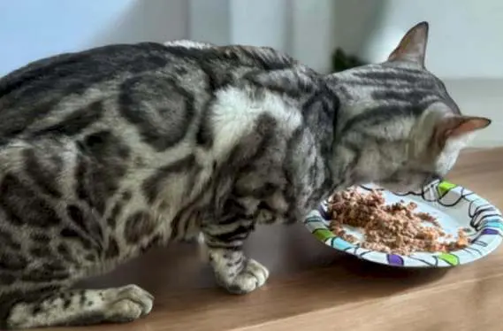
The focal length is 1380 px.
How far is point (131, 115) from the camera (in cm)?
108.2
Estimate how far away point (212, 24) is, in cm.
142.4
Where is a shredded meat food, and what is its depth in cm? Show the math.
Pixel: (389, 224)
Endpoints: (329, 206), (467, 245)
Apparent span = √((467 - 329)² + (245 - 206)²) = 143 px
True span ≈ 13.0 cm
Distance from the camera = focal length · true span / apparent span = 1380 · 13.0 / 143 = 125.5 cm
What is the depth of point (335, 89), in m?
1.163
